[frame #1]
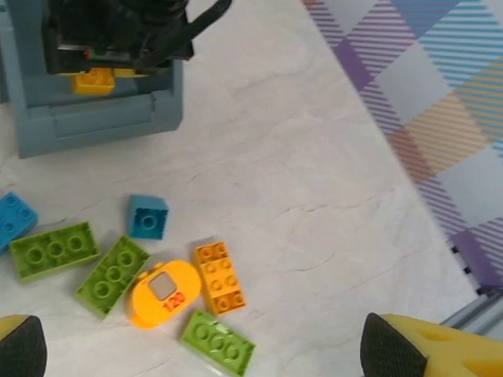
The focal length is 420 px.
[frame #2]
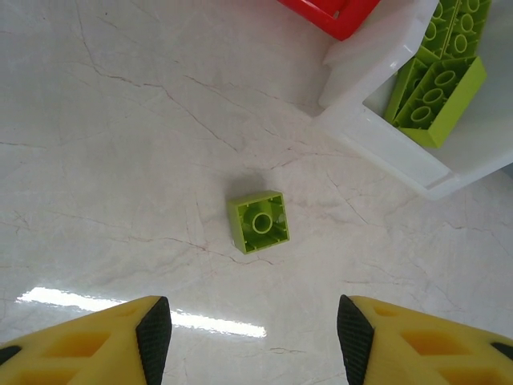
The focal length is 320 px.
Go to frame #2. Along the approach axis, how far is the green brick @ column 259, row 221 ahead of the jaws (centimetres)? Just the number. 10.3
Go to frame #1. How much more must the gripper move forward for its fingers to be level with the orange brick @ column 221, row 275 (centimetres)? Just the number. 23.3
